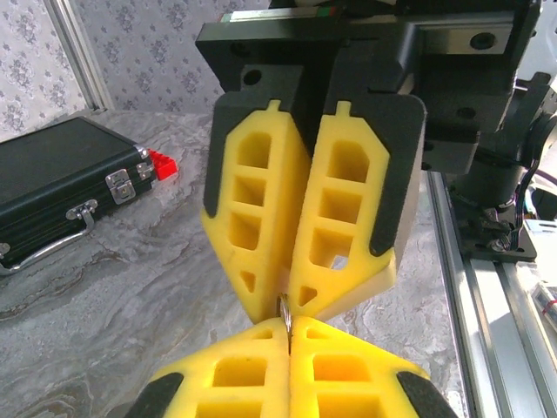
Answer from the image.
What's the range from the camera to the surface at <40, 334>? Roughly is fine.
Approx. 302 mm.
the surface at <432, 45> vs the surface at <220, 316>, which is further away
The surface at <220, 316>.
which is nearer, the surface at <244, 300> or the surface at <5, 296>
The surface at <244, 300>.
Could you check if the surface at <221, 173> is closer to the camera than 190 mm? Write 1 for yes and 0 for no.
1
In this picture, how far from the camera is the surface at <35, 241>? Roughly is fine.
Approx. 369 mm.
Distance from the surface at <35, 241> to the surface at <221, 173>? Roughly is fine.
Approx. 369 mm.
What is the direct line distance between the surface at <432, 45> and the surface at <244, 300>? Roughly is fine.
Approx. 90 mm.
